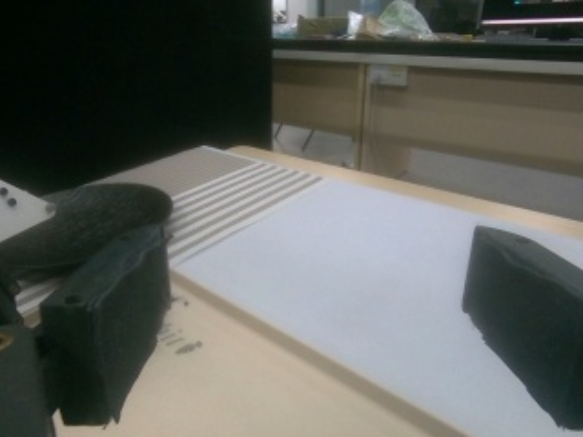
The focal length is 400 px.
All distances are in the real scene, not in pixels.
A straight line from the point at (347, 77) to the point at (465, 20) would be 29 in long.
The point at (365, 110) has a depth from the camera of 44 in.
The point at (430, 97) lies at roughly 40 in from the camera.
Behind the point at (347, 77), at a greater camera distance, sits the point at (465, 20), by 16 in.
The camera sees the point at (188, 139) at a depth of 32 in.
Of the point at (452, 405) and the point at (314, 59), the one farther from the camera is the point at (314, 59).
The segment joining the point at (430, 97) and the point at (188, 139) has a length of 24 in.
